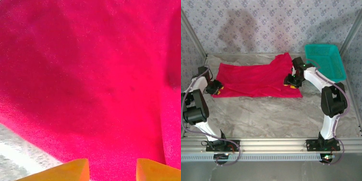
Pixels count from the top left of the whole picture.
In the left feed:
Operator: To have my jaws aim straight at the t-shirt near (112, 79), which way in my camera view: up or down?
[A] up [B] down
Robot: [A]
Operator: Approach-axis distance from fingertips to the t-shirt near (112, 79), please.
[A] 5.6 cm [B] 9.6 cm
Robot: [A]
